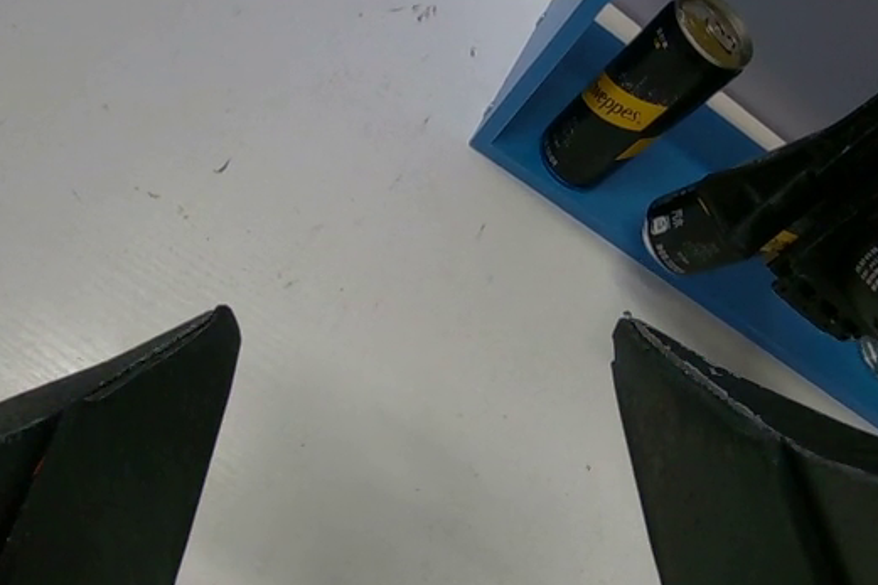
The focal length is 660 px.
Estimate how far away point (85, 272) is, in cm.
32.2
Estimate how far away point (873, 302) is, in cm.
28.4
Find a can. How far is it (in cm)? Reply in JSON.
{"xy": [693, 46], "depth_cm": 35.3}
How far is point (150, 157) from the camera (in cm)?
36.1
